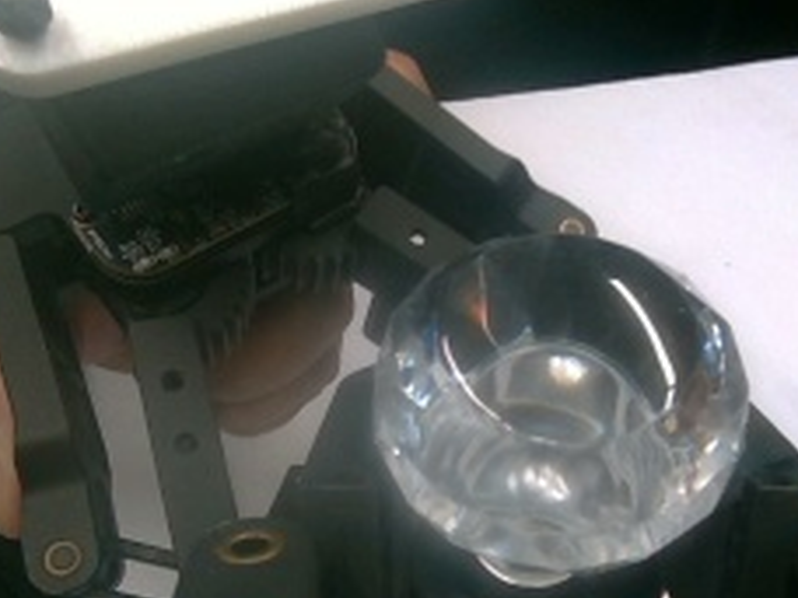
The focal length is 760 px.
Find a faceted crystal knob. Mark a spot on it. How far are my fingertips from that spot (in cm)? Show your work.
Where the fingertips would meet: at (527, 463), depth ≈ 11.2 cm
Faceted crystal knob: at (565, 382), depth ≈ 9.0 cm
Forward = object depth - fingertip depth = 9.0 - 11.2 = -2.2 cm
Right of the fingertips ≈ 0.3 cm
Down from the fingertips ≈ -1.1 cm
Distance = sqrt(forward^2 + right^2 + down^2) = sqrt((-2.2)^2 + 0.3^2 + (-1.1)^2) = 2.5 cm
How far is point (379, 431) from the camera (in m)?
0.088
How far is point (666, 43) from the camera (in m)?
1.253
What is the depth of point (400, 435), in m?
0.087
